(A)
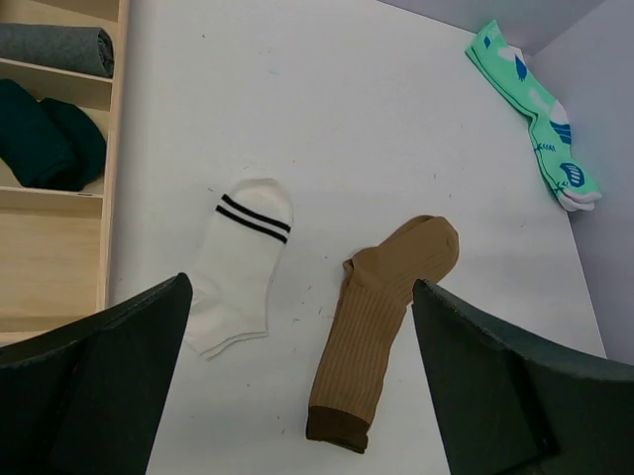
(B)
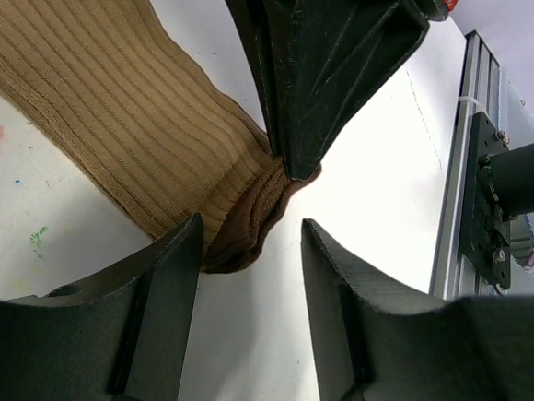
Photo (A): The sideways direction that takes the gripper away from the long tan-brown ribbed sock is left.
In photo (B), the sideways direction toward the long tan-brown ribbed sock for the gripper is left.
